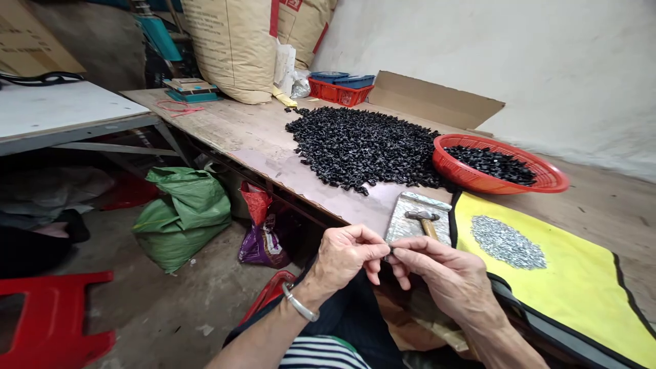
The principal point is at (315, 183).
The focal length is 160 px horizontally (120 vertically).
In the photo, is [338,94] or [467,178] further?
[338,94]

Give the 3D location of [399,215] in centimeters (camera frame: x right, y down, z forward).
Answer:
(17.8, 8.9, 34.2)

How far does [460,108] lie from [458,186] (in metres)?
0.69

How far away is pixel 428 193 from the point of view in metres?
0.43

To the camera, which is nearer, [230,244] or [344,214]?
[344,214]

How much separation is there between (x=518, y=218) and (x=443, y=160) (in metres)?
0.25

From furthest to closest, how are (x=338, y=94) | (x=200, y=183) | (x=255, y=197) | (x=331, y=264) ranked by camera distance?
(x=338, y=94) → (x=200, y=183) → (x=255, y=197) → (x=331, y=264)

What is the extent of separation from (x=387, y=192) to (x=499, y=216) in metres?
0.26

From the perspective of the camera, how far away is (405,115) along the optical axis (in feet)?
2.93

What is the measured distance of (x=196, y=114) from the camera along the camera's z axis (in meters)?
0.62

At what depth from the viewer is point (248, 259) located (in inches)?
30.06

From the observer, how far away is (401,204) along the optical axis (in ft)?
1.20

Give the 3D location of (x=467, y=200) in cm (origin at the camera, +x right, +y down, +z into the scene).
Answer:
(37.7, 5.6, 40.2)

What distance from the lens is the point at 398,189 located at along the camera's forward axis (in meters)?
0.43

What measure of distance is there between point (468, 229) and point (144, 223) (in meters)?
1.27

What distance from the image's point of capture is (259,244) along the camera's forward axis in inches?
30.11

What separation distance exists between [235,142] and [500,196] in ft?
2.72

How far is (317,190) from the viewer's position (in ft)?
1.26

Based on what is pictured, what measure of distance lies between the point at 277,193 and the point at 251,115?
48.4 centimetres

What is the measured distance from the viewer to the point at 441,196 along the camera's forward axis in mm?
422

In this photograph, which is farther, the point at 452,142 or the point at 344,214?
the point at 452,142

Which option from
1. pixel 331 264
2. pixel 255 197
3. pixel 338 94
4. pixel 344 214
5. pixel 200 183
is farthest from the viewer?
pixel 338 94

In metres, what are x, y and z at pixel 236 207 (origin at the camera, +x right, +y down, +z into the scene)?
(-0.441, 0.176, 0.892)
